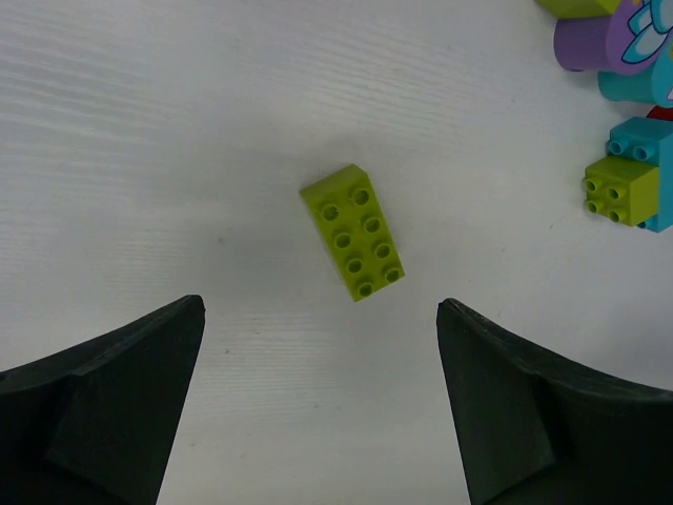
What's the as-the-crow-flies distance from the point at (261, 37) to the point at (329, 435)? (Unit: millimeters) 247 mm
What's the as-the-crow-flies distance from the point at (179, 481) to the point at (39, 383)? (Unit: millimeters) 234 mm
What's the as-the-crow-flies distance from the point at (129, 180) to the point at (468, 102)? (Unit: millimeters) 166 mm
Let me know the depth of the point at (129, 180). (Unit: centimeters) 17.7 cm
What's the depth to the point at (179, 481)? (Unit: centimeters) 26.5 cm
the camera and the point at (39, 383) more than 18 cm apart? no
